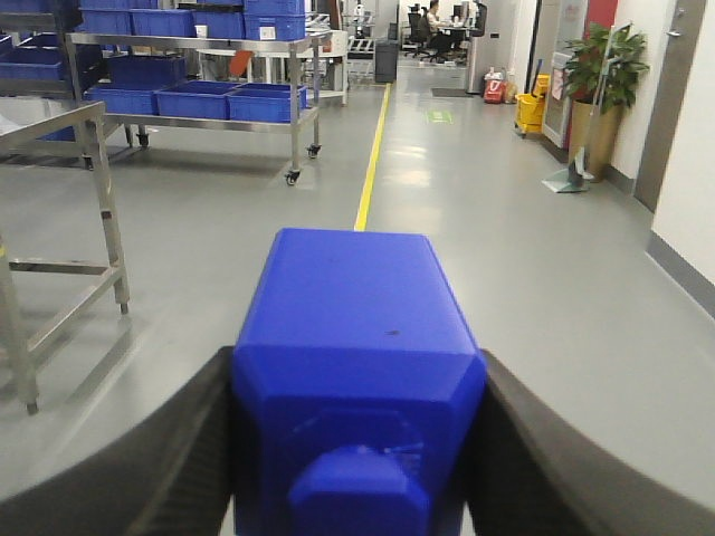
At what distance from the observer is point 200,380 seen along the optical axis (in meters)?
0.098

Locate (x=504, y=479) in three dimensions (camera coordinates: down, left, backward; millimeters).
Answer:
(35, -22, -87)

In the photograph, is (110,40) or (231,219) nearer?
(231,219)

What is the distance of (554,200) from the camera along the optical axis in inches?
134.92

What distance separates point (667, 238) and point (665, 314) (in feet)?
1.670

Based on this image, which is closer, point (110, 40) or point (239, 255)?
point (239, 255)

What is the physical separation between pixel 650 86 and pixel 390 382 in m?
3.764

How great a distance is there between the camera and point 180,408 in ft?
0.289

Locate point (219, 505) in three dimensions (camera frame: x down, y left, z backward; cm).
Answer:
(4.2, 2.3, -9.1)

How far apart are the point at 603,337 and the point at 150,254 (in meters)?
1.934

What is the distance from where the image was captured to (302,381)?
0.091 metres

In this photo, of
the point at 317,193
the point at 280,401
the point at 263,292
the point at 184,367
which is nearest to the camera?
the point at 280,401

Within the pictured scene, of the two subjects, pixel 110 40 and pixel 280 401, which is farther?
pixel 110 40

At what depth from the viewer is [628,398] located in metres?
1.717

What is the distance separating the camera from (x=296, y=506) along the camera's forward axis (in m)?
0.084

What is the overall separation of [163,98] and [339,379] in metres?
3.785

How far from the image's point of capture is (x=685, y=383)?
1.796m

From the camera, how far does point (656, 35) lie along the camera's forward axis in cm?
326.8

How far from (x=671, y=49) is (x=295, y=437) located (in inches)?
143.74

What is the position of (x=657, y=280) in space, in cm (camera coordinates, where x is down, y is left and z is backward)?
(13.0, -130.9, -246.8)

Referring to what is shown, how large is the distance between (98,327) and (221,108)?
75.02 inches

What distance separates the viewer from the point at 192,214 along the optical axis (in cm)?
301.3

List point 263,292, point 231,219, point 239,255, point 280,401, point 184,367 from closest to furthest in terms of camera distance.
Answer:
1. point 280,401
2. point 263,292
3. point 184,367
4. point 239,255
5. point 231,219
